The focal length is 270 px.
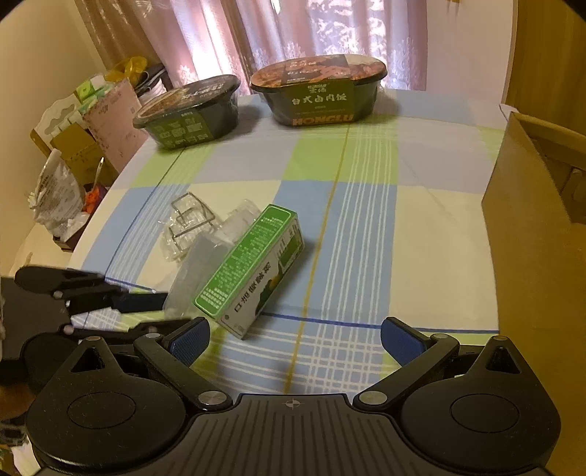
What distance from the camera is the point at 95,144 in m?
0.795

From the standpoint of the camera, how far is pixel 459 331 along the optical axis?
20.1cm

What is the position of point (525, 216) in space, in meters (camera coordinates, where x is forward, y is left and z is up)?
(0.154, -0.182, 0.030)

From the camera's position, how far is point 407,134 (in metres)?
0.352

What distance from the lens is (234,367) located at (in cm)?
22.7

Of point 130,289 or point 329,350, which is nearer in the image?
point 329,350

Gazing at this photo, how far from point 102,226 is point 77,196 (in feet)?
2.370

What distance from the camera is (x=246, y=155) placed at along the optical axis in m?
0.388

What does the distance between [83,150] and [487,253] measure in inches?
49.28

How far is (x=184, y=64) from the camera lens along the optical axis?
1128 mm

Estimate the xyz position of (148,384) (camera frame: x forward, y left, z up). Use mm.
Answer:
(57, 36, -33)

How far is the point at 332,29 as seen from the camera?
0.934 meters

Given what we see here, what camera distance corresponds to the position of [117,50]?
1.052 m

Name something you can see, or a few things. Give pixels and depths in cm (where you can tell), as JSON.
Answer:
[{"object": "checked tablecloth", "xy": [366, 219], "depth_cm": 28.5}, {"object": "clear plastic pack", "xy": [182, 289]}, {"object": "green carton", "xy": [249, 267], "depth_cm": 21.6}, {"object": "open cardboard box", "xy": [530, 238]}]

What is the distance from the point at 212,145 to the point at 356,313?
361mm

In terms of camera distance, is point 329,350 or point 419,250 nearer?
point 329,350

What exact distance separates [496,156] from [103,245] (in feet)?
1.997

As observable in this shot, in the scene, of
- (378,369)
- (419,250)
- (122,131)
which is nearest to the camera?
(378,369)
